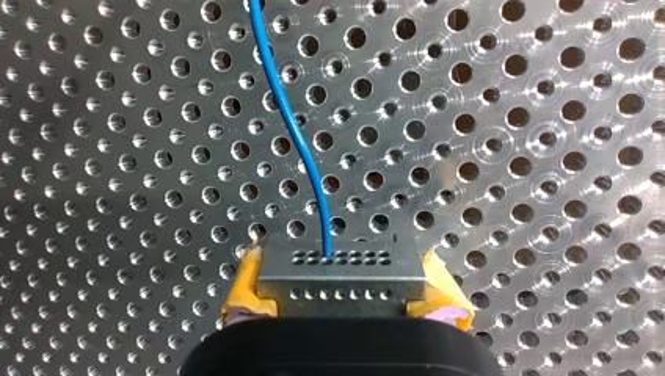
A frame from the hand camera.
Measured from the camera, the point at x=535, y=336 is 21.5 centimetres away.
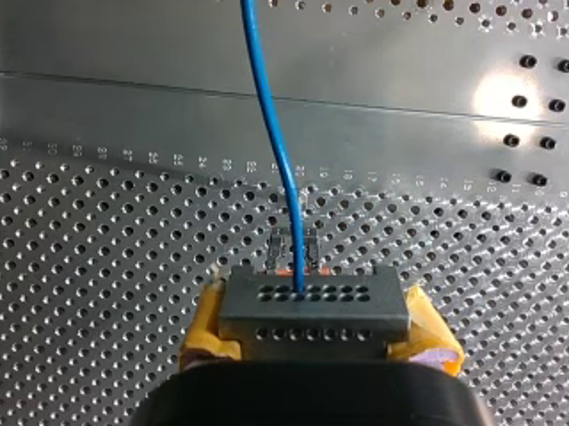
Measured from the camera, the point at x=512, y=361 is 48.4 centimetres away.
